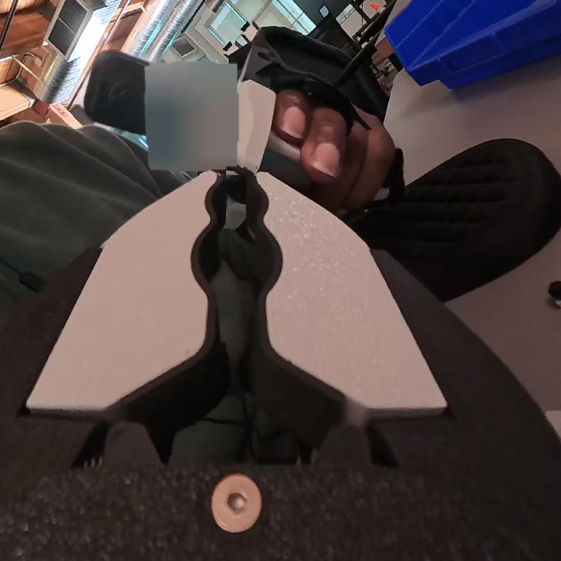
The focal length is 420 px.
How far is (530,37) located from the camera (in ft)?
1.049

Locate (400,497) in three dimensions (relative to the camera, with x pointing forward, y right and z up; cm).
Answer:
(5.7, 1.3, -2.4)

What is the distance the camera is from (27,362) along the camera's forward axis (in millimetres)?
69

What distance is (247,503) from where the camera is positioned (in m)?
0.057

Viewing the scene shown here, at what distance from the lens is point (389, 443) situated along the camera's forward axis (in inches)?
2.62

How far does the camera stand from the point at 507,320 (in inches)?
8.15

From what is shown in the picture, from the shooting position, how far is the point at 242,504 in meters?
0.058

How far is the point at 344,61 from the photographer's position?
4.967 feet

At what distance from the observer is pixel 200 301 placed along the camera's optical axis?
82 millimetres

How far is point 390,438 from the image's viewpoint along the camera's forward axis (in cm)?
6.7
